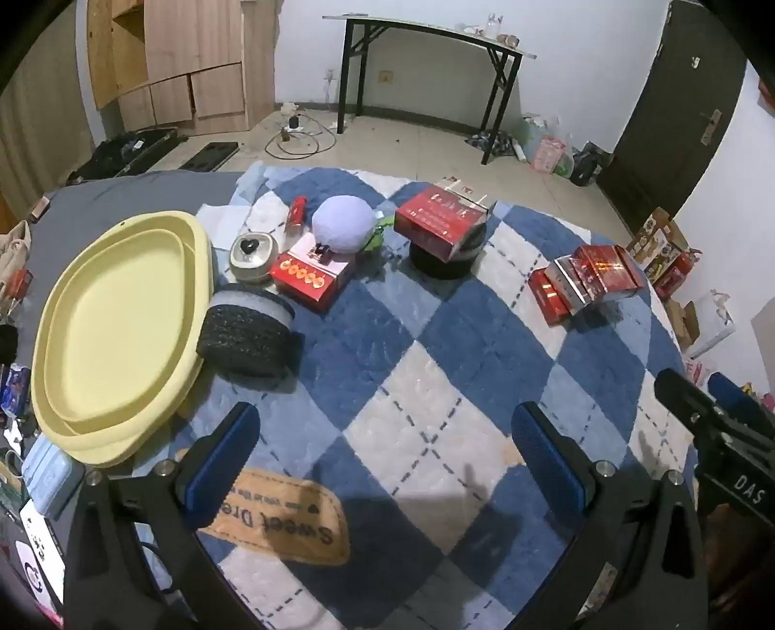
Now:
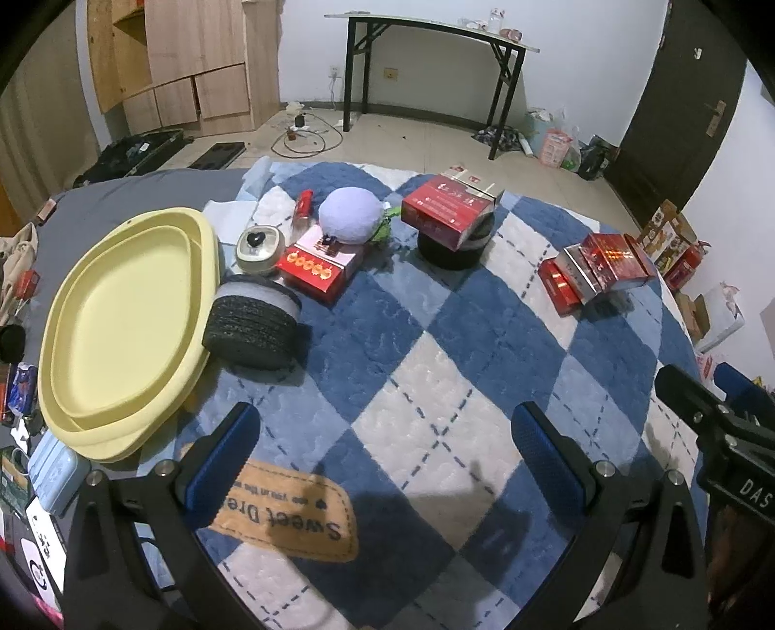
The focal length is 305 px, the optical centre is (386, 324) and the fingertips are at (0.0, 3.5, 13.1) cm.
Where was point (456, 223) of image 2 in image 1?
[448, 234]
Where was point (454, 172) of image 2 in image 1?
[447, 183]
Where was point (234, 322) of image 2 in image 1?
[228, 331]
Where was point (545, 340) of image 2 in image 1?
[534, 350]
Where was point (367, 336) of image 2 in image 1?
[358, 344]
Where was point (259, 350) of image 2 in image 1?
[253, 358]
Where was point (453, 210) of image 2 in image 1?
[446, 222]
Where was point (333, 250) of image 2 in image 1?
[325, 258]
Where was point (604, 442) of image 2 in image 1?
[590, 450]
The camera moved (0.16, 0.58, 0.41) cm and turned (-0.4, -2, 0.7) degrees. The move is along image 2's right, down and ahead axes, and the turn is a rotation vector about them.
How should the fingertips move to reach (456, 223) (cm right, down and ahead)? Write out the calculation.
Same point in image 1: (448, 234)
Lens distortion: small
Without the rotation = (448, 234) rotated by (0.4, 2, -0.7) degrees = (458, 230)
Shift in y = 230 − 223 = 7 px, too small to triangulate
Depth ≈ 21.8 cm
Right of the camera ≈ 5.3 cm
Down from the camera ≈ -7.7 cm
Offset = (right, down, depth) − fingertips = (5.3, -7.7, 21.8) − (0.0, 3.5, 13.1) = (5.3, -11.2, 8.7) cm
Between the fingers? no
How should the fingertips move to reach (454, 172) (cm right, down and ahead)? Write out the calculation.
Same point in image 1: (447, 183)
Lens distortion: too large to triangulate
Depth ≈ 24.9 cm
Right of the camera ≈ 6.1 cm
Down from the camera ≈ -13.8 cm
Offset = (right, down, depth) − fingertips = (6.1, -13.8, 24.9) − (0.0, 3.5, 13.1) = (6.1, -17.3, 11.8) cm
Between the fingers? no
